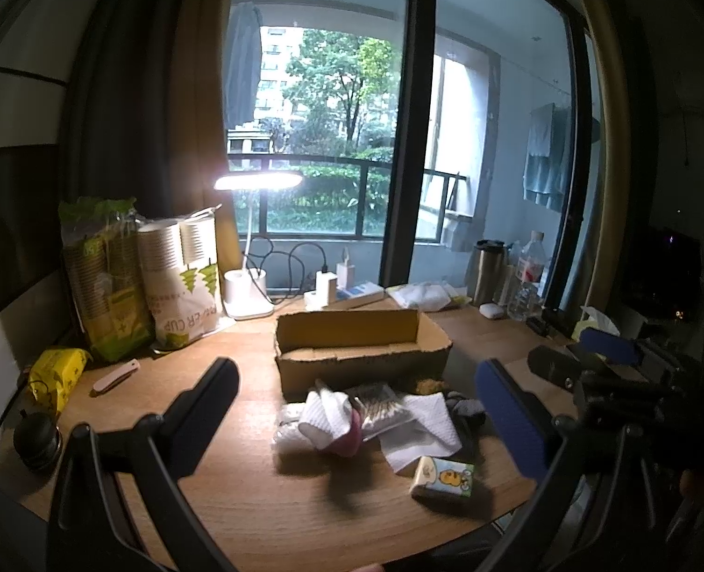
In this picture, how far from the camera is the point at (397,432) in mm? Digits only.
324
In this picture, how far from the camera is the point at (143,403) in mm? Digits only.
297
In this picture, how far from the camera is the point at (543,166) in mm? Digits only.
1557
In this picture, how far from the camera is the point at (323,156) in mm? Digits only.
779
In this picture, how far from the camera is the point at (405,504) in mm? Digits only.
233
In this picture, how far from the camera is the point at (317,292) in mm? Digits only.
624
